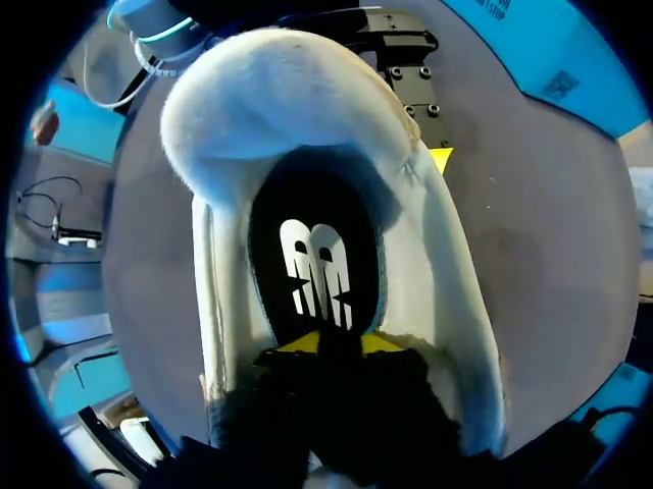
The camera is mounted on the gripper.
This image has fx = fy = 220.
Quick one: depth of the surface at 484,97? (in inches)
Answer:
Approximately 4.7 in.
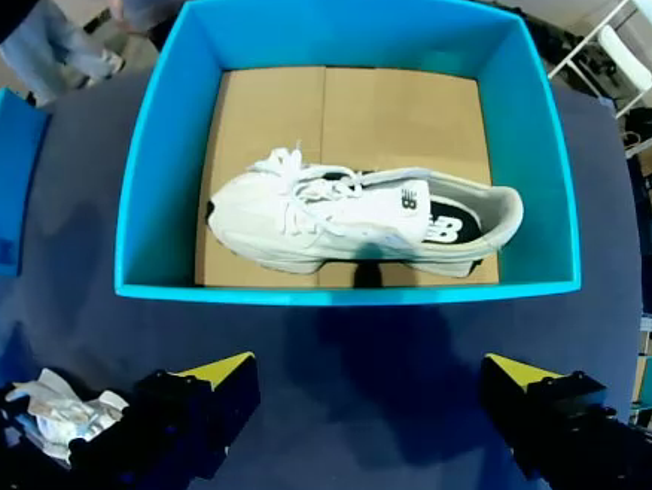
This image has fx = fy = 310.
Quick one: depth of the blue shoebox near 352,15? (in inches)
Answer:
Approximately 10.8 in.
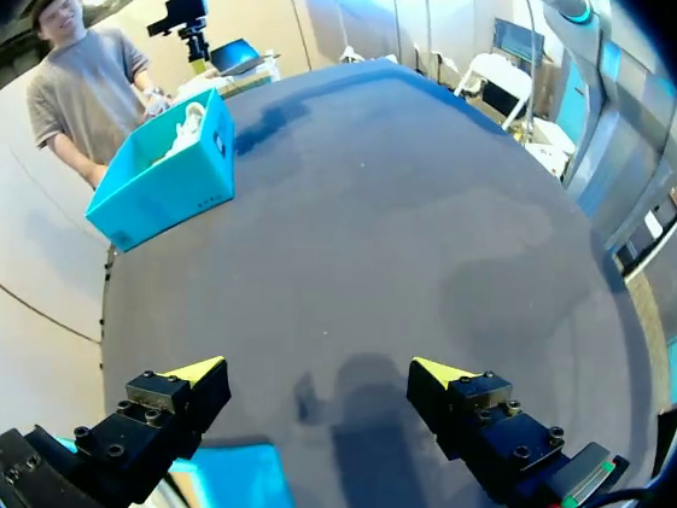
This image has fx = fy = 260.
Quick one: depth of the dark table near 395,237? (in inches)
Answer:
Approximately 13.7 in.
